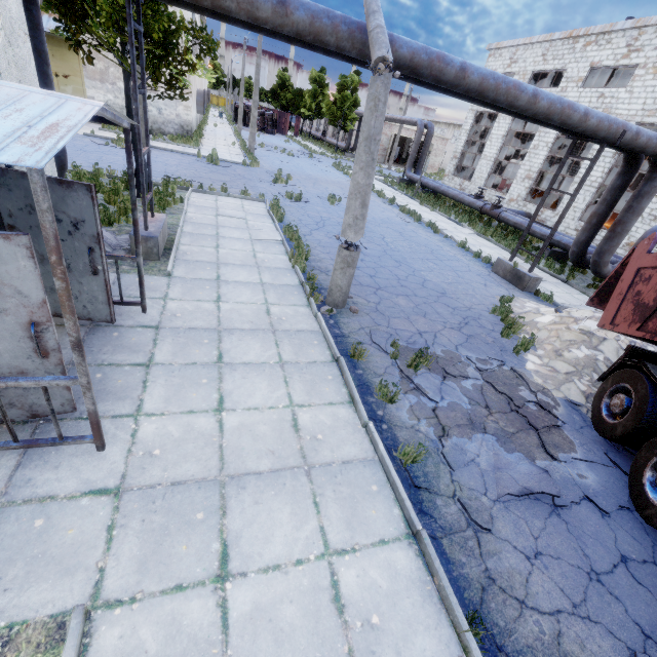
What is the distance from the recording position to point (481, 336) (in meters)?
8.00

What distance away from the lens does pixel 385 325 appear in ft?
24.7

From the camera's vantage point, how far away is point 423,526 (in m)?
3.77

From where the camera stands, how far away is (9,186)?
4.19 metres

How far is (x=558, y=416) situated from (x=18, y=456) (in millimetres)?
7889

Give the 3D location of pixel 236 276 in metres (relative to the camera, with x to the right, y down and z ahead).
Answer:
(-2.23, -1.26, 7.98)

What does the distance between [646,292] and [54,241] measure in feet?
26.7

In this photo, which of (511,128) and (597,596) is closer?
(597,596)

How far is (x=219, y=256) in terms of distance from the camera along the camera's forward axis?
877 cm

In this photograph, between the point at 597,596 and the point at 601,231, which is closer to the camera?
the point at 597,596

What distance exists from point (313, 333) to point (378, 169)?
123ft

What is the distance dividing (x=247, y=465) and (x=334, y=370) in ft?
7.62

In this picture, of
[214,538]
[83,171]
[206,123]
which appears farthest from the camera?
[206,123]

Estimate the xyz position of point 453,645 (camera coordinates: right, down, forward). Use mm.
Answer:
(1109, 2815, 2920)

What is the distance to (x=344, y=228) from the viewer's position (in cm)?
691

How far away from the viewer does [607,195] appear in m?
12.0

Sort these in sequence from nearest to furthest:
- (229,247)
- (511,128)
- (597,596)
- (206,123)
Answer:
(597,596) → (229,247) → (511,128) → (206,123)

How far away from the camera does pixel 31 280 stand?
2986 millimetres

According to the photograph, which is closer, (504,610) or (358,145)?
(504,610)

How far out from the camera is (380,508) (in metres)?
3.84

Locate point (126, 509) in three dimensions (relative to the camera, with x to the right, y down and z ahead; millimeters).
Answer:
(-2004, 1800, 3264)

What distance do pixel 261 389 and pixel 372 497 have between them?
2.18m

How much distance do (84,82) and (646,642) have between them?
32.5m
